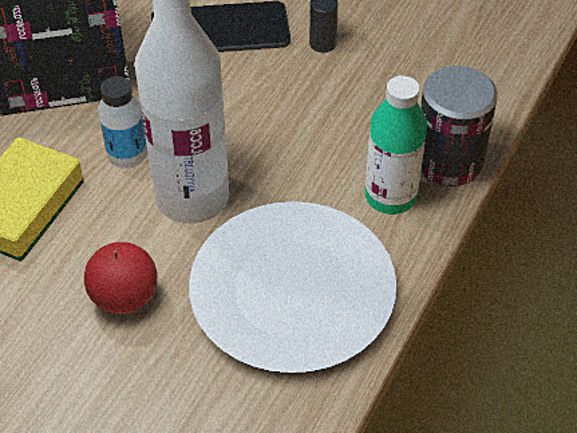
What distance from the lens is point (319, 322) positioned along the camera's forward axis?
1.02m

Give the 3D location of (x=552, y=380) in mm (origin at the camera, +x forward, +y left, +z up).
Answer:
(1822, -448, -278)

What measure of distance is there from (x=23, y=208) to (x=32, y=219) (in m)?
0.02

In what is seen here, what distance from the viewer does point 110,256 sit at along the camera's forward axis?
0.99 m

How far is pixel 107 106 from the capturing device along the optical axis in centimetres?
108.2

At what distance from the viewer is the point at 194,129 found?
99.1 cm

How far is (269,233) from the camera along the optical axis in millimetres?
1077

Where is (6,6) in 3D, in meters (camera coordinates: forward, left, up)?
(1.075, 0.276, 0.206)

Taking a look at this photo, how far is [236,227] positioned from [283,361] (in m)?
0.16

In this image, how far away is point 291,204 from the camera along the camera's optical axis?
109.3cm

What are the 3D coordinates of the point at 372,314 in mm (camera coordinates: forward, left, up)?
(1013, -79, -92)

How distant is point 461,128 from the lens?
1.05 metres

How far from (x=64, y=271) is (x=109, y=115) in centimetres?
15.9

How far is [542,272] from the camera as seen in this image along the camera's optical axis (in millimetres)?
1960

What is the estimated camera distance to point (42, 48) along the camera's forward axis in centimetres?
112.6

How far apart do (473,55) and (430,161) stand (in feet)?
0.68
